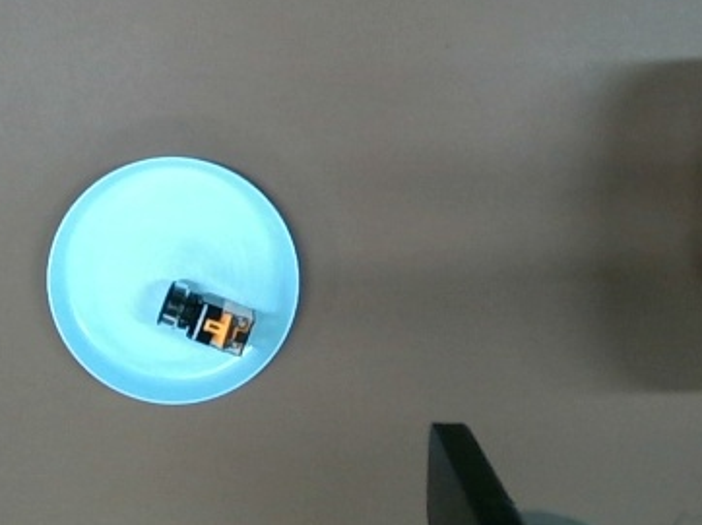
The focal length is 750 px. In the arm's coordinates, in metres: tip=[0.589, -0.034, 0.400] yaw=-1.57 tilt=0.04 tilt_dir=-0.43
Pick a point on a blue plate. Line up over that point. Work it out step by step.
Blue plate: at (167, 219)
Spot straight below the gripper: (233, 234)
Gap right in the picture ≈ -0.049 m
Gap up in the picture ≈ 0.012 m
Picture right, in the arm's axes = (cos(yaw), sin(yaw)) = (cos(-1.57), sin(-1.57)) = (0.001, -1.000)
Picture up, in the arm's axes = (-sin(yaw), cos(yaw)) = (1.000, 0.001)
Move = gap right * picture right + gap up * picture up = -0.049 * (0.001, -1.000) + 0.012 * (1.000, 0.001) = (0.012, 0.049) m
New position = tip + move = (0.589, -0.034) + (0.012, 0.049) = (0.601, 0.015) m
Distance to move = sqrt(0.012^2 + 0.049^2) = 0.050 m
Lined up already (within 0.02 m)? 0.050 >= 0.02, so no
